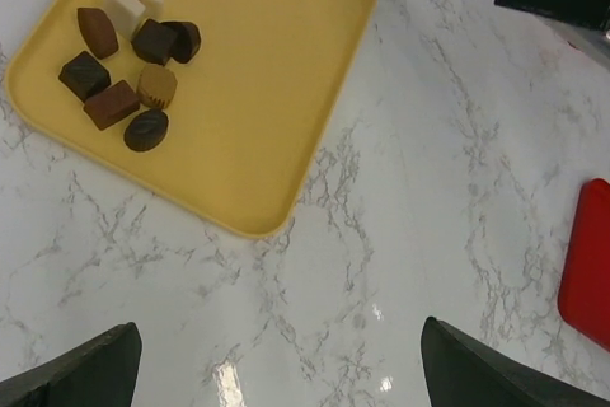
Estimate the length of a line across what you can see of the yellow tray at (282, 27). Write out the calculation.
Real span: about 22.7 cm
Edges: (55, 0), (330, 111)
Span in the image = sqrt((330 - 55)^2 + (111 - 0)^2) = 297 px
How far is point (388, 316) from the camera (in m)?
0.43
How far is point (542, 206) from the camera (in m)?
0.53
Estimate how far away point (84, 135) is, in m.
0.35
